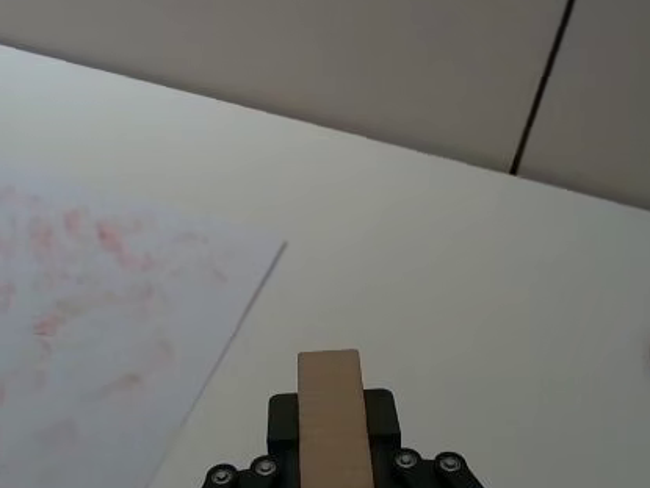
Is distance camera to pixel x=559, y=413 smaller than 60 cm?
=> yes
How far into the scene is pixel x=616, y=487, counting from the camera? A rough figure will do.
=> ~23 cm
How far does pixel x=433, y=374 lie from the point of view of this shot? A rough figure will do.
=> ~27 cm
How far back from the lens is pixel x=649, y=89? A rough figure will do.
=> ~38 cm
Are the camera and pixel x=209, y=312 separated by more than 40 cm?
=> no
